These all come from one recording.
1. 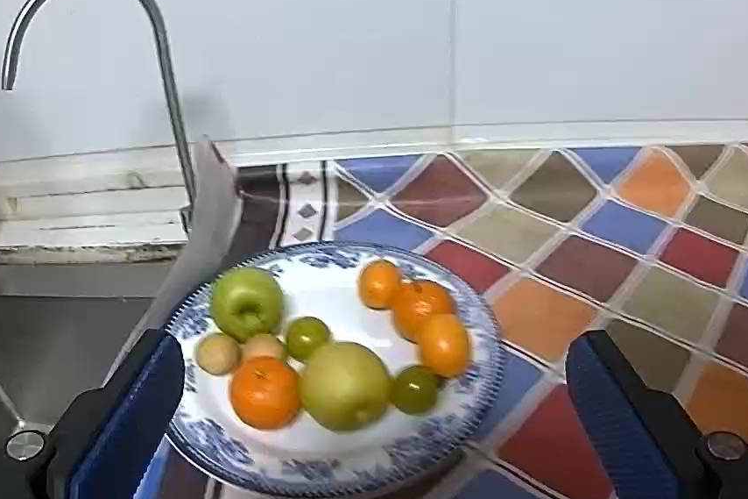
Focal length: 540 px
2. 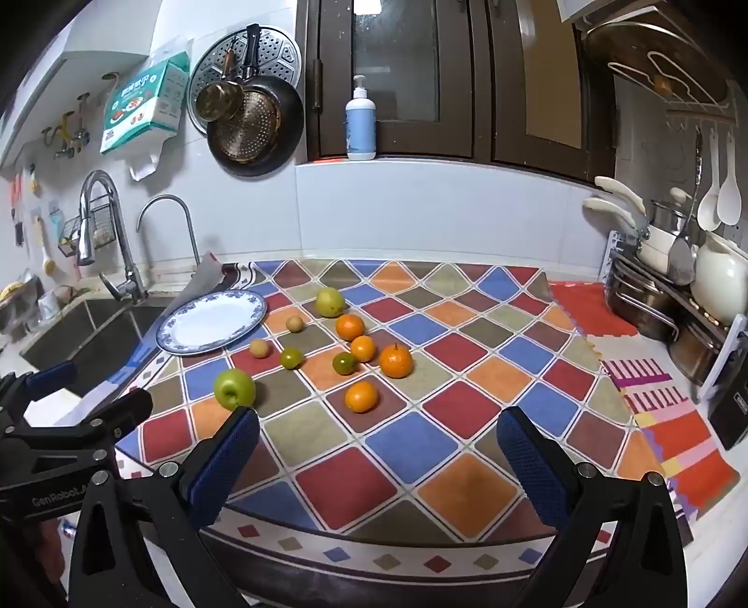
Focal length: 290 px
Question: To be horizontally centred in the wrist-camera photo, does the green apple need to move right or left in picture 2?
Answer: Right

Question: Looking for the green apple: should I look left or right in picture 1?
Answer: Left

